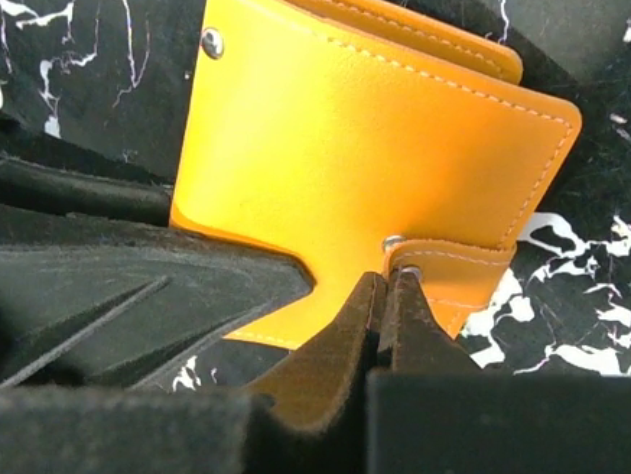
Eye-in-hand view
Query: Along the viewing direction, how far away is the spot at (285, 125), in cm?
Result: approximately 13.7 centimeters
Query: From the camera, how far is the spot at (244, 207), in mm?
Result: approximately 157 millimeters
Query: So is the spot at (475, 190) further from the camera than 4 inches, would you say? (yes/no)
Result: yes
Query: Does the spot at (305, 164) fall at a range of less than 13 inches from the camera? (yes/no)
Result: yes
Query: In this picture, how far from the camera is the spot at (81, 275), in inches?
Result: approximately 6.4 inches
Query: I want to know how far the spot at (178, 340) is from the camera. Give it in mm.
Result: approximately 179 millimeters
